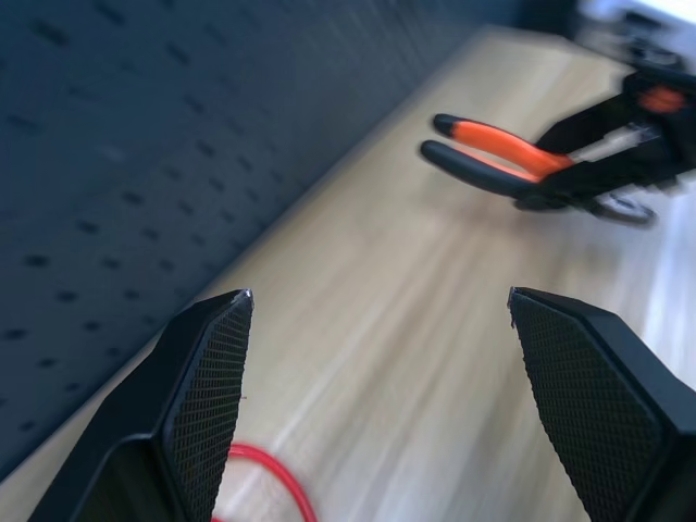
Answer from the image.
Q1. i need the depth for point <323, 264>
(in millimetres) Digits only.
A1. 286

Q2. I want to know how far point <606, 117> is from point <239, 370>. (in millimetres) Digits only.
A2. 277

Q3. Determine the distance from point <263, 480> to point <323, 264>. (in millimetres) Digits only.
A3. 134

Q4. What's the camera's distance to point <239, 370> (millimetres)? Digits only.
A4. 92

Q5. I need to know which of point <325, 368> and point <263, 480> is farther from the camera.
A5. point <325, 368>

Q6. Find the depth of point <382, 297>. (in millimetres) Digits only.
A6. 269

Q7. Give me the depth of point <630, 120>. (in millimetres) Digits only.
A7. 249

